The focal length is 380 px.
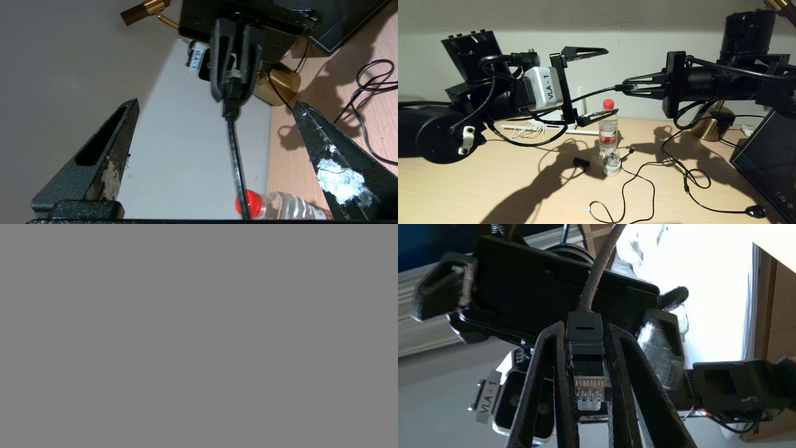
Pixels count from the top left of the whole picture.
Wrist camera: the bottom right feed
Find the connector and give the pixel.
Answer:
[587, 387]

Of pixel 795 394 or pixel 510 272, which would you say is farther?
pixel 795 394

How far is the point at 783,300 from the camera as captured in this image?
57.79 inches

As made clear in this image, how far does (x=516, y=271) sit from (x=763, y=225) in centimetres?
53.1

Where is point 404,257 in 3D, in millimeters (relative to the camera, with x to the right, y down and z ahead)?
(-1426, -581, 2734)

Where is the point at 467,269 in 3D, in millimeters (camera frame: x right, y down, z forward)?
(-73, -38, 214)

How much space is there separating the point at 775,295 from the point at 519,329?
140.0cm

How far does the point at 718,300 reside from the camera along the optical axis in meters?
1.70

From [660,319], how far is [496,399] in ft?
0.47

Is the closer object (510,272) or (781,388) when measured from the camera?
(510,272)

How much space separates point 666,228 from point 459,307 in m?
1.99

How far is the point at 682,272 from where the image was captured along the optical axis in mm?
2055

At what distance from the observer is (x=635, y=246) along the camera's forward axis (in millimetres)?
2404

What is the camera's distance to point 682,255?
1.99 m

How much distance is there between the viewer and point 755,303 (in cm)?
144.9

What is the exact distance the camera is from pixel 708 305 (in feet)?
5.96

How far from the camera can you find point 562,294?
0.23 meters
